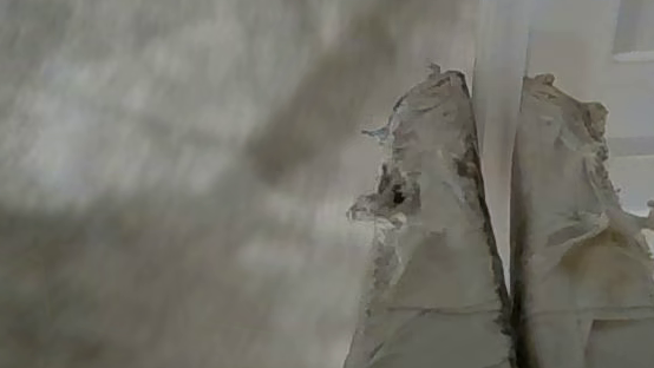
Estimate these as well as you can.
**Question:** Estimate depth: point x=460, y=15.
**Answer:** roughly 272 mm

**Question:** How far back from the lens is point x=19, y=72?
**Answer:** roughly 316 mm

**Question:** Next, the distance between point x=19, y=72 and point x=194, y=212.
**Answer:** roughly 90 mm

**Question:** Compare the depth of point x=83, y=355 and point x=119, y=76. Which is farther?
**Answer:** point x=83, y=355

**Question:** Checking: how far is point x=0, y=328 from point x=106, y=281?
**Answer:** roughly 71 mm

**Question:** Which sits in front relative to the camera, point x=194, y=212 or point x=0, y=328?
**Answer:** point x=194, y=212

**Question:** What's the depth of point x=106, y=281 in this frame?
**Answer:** roughly 375 mm

